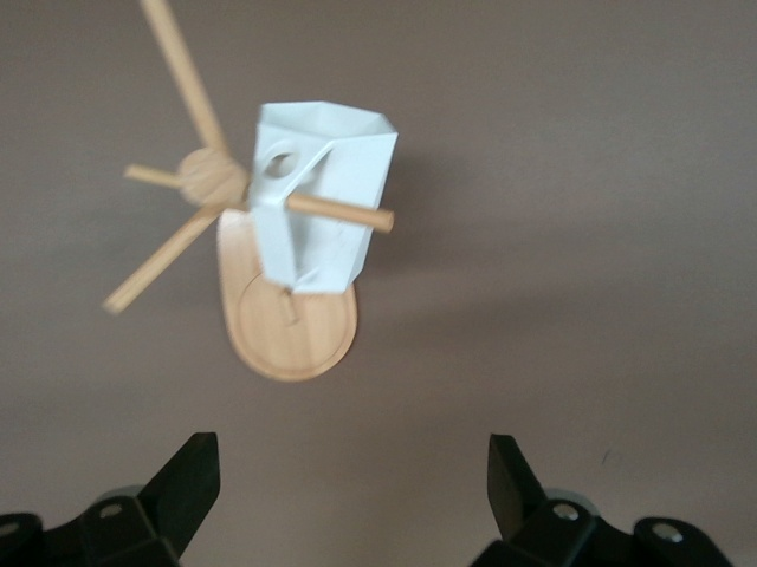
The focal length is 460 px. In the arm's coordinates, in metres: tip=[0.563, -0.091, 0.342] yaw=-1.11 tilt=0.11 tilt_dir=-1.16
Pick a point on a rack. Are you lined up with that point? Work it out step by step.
Rack: pixel (289, 330)
Going straight down, the gripper lands at: (337, 317)
Gap right in the picture ≈ -0.051 m
Gap up in the picture ≈ -0.011 m
Picture right, in the arm's axes = (cos(yaw), sin(yaw)) = (cos(-1.11), sin(-1.11)) = (0.445, -0.896)
Picture up, in the arm's axes = (-sin(yaw), cos(yaw)) = (0.896, 0.445)
Move = gap right × picture right + gap up × picture up = -0.051 × (0.445, -0.896) + (-0.011) × (0.896, 0.445) = (-0.033, 0.041) m
New position = tip + move = (0.563, -0.091) + (-0.033, 0.041) = (0.530, -0.050) m
Distance to move = √((-0.033)² + 0.041²) = 0.053 m
Lined up (within 0.02 m)? 0.053 ≥ 0.02, so no
